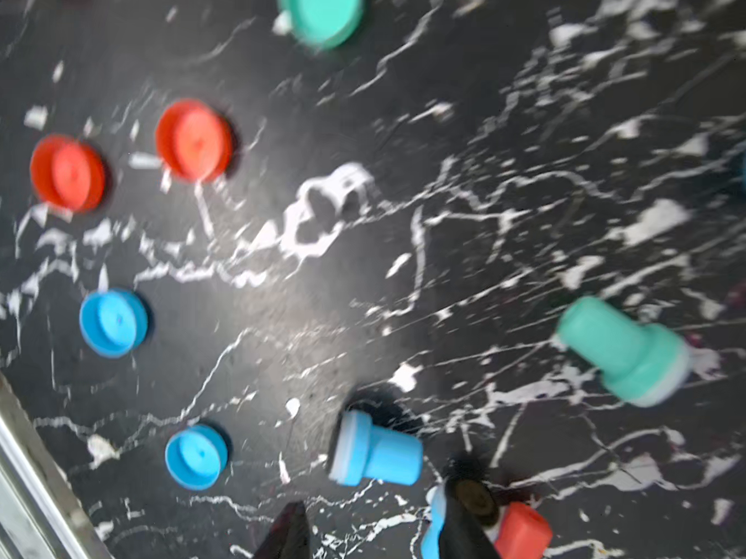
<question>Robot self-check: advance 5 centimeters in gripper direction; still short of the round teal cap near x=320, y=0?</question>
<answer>yep</answer>
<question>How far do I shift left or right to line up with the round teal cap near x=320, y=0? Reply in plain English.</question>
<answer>Looks like 2.1 centimeters to the left.</answer>
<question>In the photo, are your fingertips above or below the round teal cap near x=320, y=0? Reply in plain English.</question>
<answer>The fingertips appear below the round teal cap near x=320, y=0 in the photo.</answer>
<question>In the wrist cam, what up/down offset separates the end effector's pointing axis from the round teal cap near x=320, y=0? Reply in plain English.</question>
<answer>Shift 11.9 centimeters up to line up.</answer>
